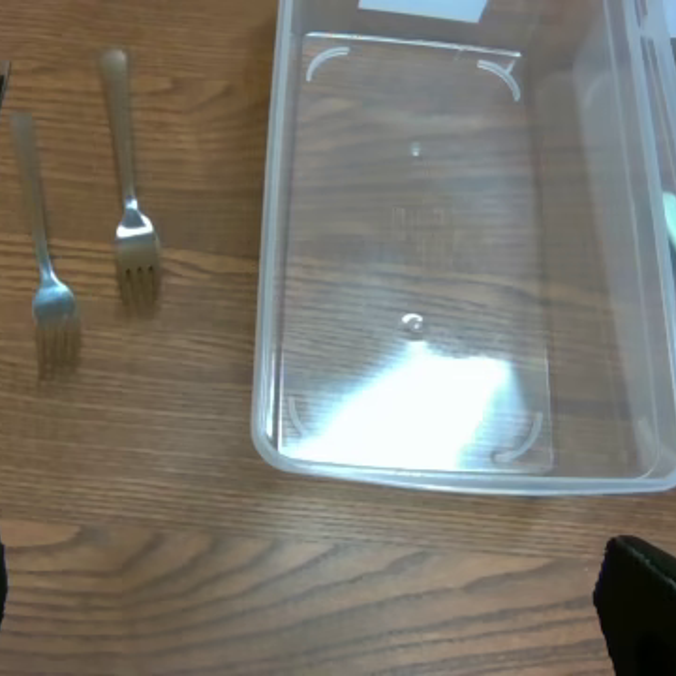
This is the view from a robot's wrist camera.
the metal handle at pixel [111, 62] or the pale fork at pixel [53, 307] closer to end-of-arm tool	the pale fork
the metal fork at pixel [138, 243] left or right of hand	left
the metal fork at pixel [138, 243] camera depth	35.9 cm
